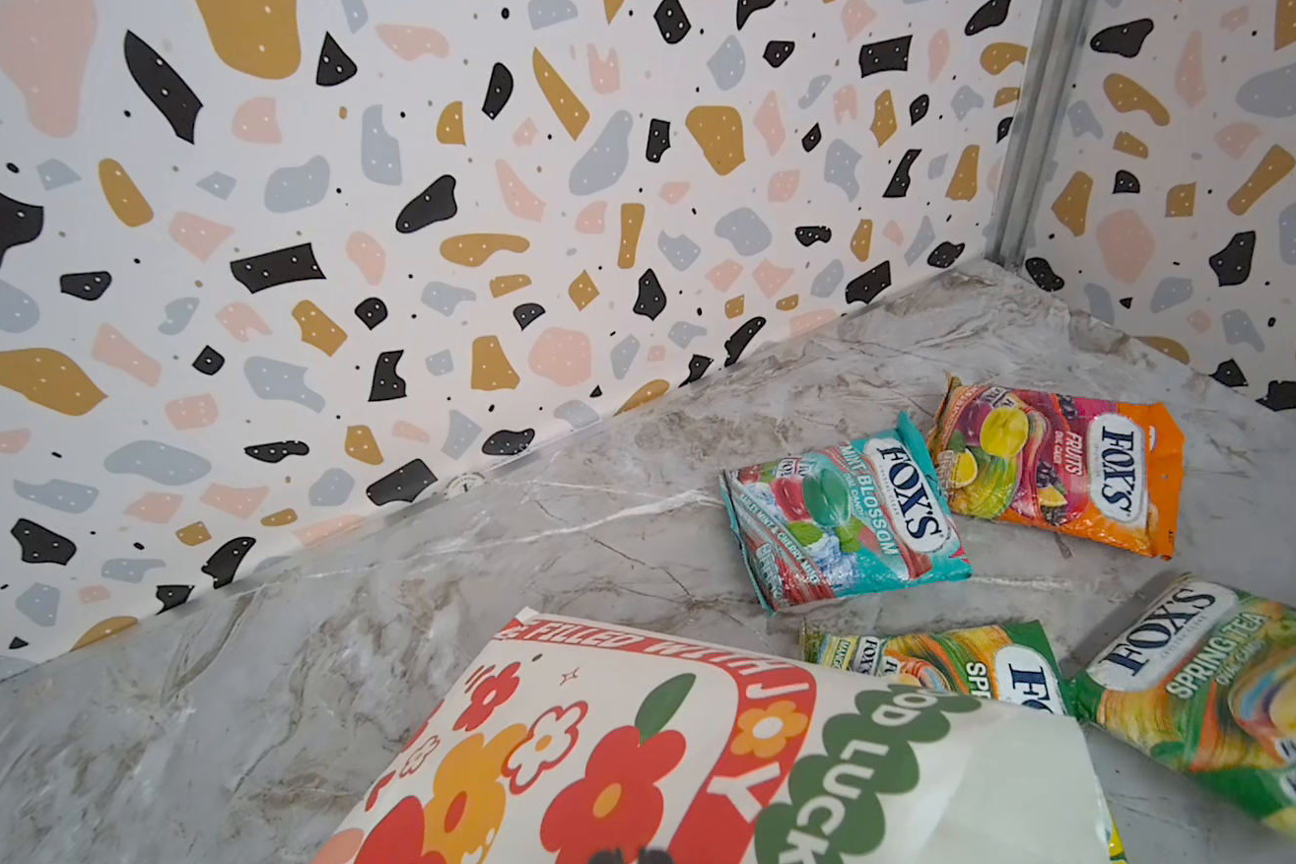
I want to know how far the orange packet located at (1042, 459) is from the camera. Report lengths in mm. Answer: About 460 millimetres from the camera.
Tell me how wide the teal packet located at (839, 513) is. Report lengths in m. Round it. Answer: The teal packet located at (839, 513): about 0.14 metres.
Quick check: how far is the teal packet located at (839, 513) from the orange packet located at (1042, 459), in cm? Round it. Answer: Around 15 centimetres.
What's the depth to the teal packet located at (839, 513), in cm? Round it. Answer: It's 45 centimetres away.
